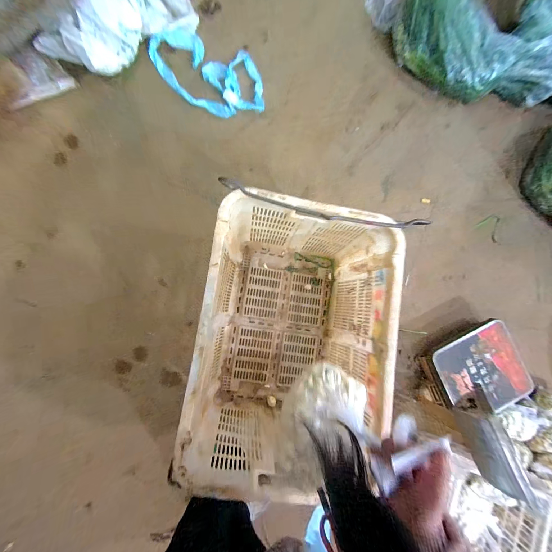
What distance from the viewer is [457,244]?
3.355 feet

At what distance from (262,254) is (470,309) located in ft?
2.939

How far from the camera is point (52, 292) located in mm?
824

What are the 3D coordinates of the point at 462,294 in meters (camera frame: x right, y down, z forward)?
(0.778, 0.076, 1.014)

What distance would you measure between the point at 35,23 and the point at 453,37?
1441mm

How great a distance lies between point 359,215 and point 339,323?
41.4cm

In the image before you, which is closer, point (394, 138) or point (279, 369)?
point (279, 369)

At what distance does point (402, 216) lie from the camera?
1.017m

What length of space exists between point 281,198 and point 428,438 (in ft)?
3.330

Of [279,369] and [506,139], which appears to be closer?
[279,369]

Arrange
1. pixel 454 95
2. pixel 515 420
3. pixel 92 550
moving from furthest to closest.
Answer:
pixel 454 95, pixel 515 420, pixel 92 550

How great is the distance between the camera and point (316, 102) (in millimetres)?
975

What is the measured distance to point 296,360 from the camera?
899 mm

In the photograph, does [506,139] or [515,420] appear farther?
[506,139]

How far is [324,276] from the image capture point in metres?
0.946

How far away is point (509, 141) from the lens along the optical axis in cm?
109.0

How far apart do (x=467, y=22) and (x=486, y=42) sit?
4.62 inches

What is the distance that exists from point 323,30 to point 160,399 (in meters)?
1.567

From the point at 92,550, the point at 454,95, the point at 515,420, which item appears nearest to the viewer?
the point at 92,550

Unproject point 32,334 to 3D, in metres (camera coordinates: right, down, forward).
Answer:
(-0.805, 0.194, 0.800)

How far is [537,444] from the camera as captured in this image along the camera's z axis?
0.860 meters

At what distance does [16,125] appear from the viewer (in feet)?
2.929

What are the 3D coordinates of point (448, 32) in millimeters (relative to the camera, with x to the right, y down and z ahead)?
(644, -909, 904)
